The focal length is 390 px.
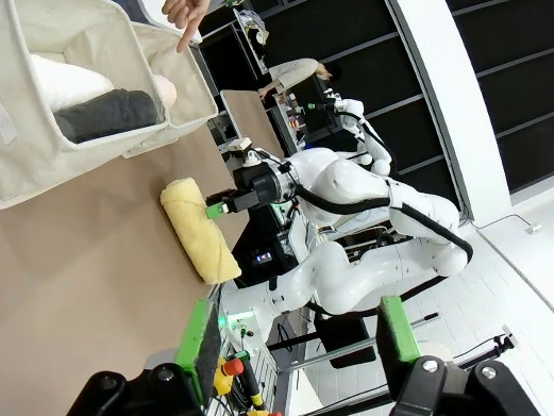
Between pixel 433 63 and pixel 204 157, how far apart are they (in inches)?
138.22

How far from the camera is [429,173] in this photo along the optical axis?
4.32 meters

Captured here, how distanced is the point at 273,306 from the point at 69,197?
71.7 centimetres

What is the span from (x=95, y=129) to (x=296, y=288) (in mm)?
751

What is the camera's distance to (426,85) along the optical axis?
3875mm

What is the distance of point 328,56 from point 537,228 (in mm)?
2973

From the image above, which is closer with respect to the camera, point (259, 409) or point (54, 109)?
point (54, 109)

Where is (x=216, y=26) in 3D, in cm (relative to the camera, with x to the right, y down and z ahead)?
(-63.3, -185.6, 362.8)

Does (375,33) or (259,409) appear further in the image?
(375,33)

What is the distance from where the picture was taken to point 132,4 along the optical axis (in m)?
1.03

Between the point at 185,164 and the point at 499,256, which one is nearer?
the point at 185,164

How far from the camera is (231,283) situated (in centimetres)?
116.6

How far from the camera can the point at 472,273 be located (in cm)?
353.6

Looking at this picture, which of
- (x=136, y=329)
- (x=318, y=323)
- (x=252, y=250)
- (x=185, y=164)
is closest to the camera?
(x=136, y=329)

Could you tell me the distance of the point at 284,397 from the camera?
1171 mm

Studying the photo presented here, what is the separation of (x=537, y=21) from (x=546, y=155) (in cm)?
165.6

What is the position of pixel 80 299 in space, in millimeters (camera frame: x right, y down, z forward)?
(-246, 113, 430)

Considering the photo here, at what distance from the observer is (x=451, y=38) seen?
3566 millimetres

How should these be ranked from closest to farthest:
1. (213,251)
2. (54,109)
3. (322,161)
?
1. (54,109)
2. (213,251)
3. (322,161)

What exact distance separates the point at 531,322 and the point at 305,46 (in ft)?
11.39

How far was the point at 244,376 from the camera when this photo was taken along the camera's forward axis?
3.203 ft

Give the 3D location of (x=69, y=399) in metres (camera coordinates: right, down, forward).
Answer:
(-0.227, 0.206, 0.342)

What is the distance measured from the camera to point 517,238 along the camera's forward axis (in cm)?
362.5
